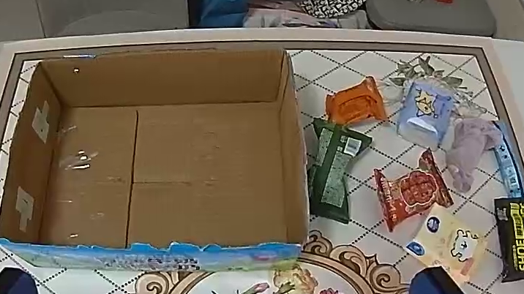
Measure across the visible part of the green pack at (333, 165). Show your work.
Real size: about 12.3 cm
Edges: (319, 216), (344, 126)
Size in the image = sqrt((344 - 319)^2 + (216 - 126)^2) = 93 px
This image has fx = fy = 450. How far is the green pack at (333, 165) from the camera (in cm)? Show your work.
Distance = focal length * real size / size in the image = 450 * 12.3 / 93 = 59.5 cm
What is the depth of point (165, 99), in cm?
64.2
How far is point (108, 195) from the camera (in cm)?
58.4
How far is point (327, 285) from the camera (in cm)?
52.6
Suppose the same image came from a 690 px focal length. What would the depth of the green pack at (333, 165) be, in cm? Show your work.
Distance = focal length * real size / size in the image = 690 * 12.3 / 93 = 91.3 cm
